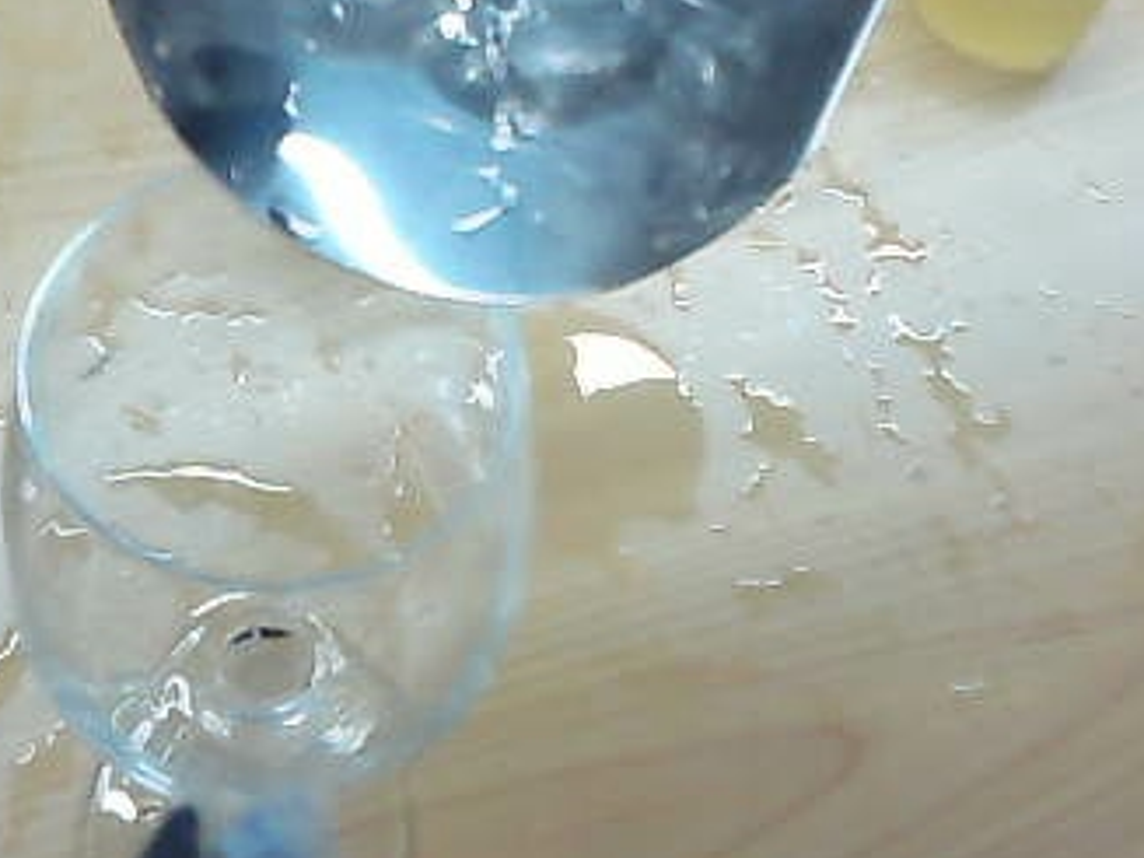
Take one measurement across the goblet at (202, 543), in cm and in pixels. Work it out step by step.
Actual span: about 13.1 cm
Edge pixels: (6, 490), (506, 626)
Span in pixels = sqrt((506 - 6)^2 + (626 - 490)^2) = 518 px
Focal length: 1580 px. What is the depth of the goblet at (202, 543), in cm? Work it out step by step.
Distance from the camera = focal length * actual span / span in pixels = 1580 * 13.1 / 518 = 40.0 cm
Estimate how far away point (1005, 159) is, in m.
0.501
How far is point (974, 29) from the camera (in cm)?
52.1
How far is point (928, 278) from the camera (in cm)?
47.0
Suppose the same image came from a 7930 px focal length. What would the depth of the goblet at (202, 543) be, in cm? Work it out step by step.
Distance from the camera = focal length * actual span / span in pixels = 7930 * 13.1 / 518 = 200.5 cm
